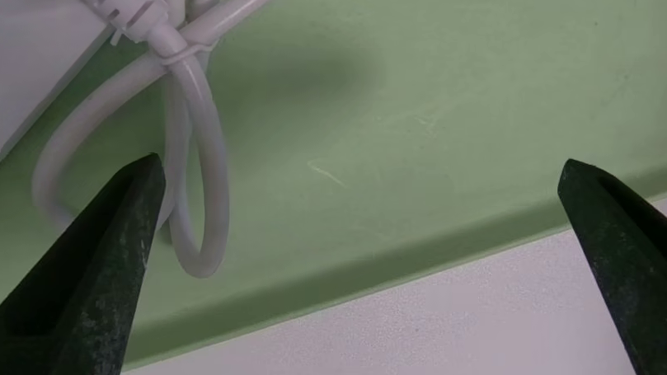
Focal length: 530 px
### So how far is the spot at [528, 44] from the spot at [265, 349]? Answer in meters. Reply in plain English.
The segment joining the spot at [528, 44] and the spot at [265, 349] has a length of 0.145 m.

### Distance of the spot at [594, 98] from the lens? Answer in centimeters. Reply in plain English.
The estimated depth of the spot at [594, 98] from the camera is 20.5 cm.

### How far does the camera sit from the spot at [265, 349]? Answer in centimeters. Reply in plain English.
The distance between the lens and the spot at [265, 349] is 19.6 cm.

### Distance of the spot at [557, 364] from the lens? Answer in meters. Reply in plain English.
The spot at [557, 364] lies at roughly 0.246 m from the camera.

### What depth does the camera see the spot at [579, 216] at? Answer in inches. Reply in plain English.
The spot at [579, 216] has a depth from the camera of 4.6 in.

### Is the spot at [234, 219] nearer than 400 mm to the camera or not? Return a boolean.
true

